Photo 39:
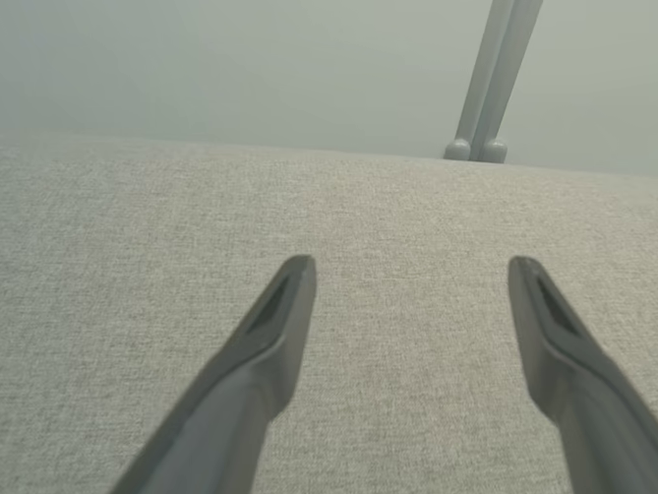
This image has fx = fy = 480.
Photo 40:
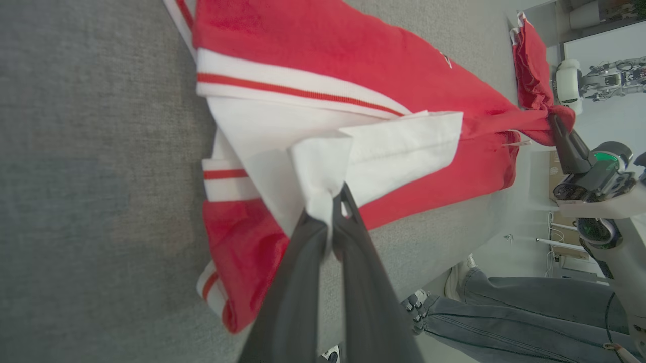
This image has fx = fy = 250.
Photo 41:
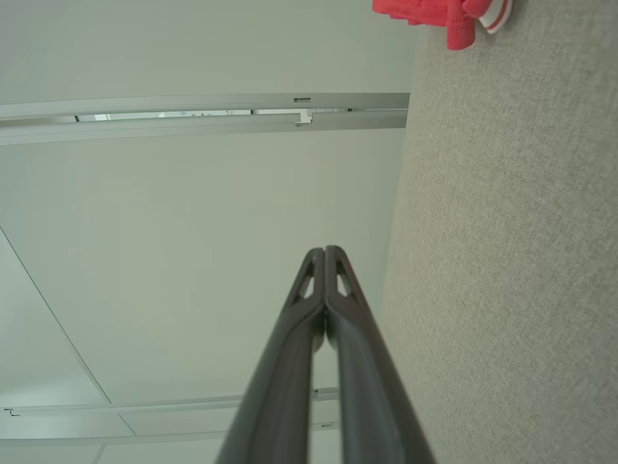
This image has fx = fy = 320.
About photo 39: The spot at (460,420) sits 19.1 centimetres from the camera.
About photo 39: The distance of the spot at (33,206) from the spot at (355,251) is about 17.8 centimetres.
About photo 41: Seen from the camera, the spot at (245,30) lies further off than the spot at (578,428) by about 45.5 centimetres.
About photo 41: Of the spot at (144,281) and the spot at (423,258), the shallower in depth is the spot at (423,258).
